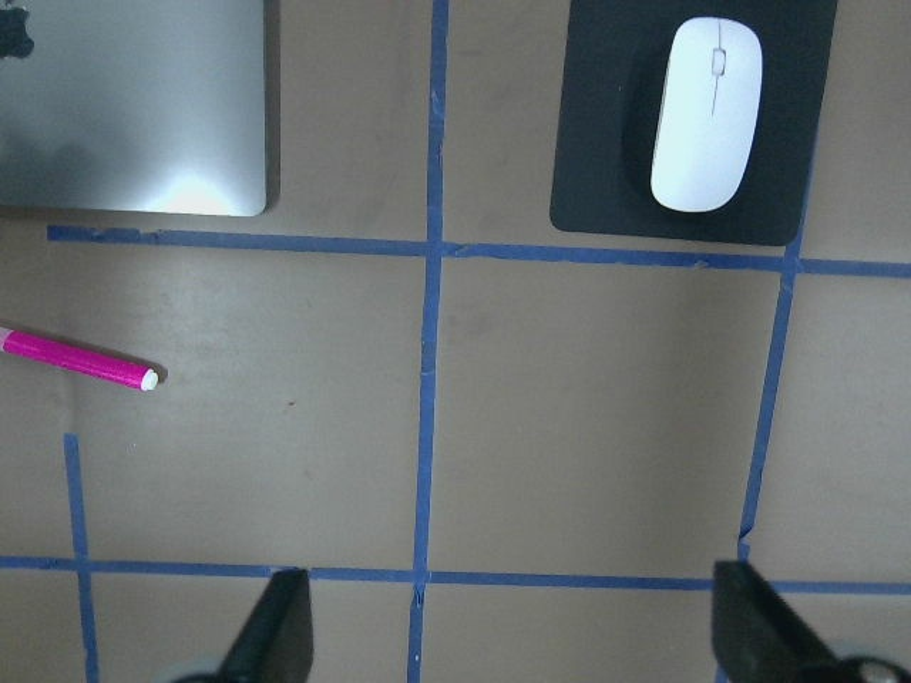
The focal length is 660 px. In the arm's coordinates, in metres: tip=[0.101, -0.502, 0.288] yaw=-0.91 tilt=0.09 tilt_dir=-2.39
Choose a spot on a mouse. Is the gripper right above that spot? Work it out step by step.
Mouse: pixel (713, 77)
Going straight down, the gripper lands at: (473, 348)
Offset right in the picture ≈ 0.145 m
Offset up in the picture ≈ 0.169 m
Picture right, in the arm's axes = (cos(yaw), sin(yaw)) = (cos(-0.91), sin(-0.91)) = (0.614, -0.790)
Picture up, in the arm's axes = (-sin(yaw), cos(yaw)) = (0.790, 0.614)
Move = offset right * picture right + offset up * picture up = 0.145 * (0.614, -0.790) + 0.169 * (0.790, 0.614) = (0.223, -0.011) m
New position = tip + move = (0.101, -0.502) + (0.223, -0.011) = (0.324, -0.513) m
Distance to move = sqrt(0.223^2 + (-0.011)^2) = 0.223 m
Lined up (within 0.02 m)? 0.223 >= 0.02, so no
